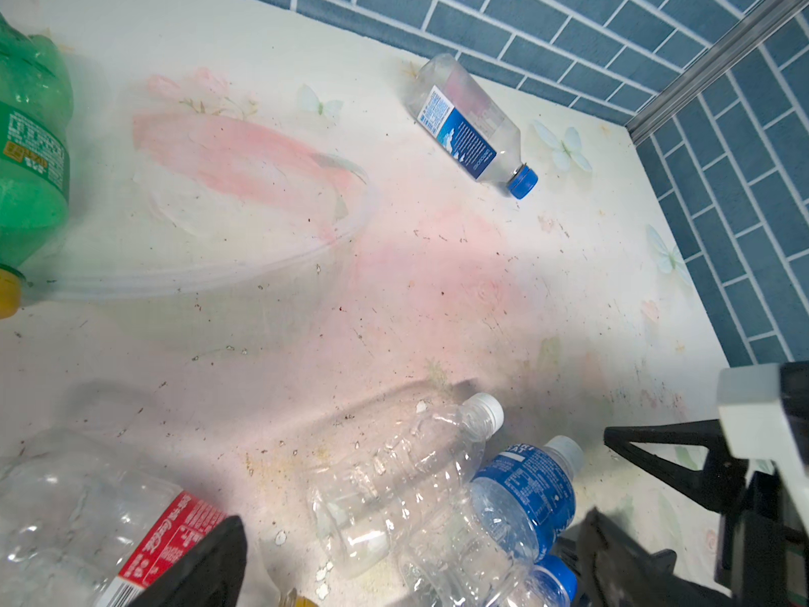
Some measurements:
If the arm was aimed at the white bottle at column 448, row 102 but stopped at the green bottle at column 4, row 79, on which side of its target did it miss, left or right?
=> left
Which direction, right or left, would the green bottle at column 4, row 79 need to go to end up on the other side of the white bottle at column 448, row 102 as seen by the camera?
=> right
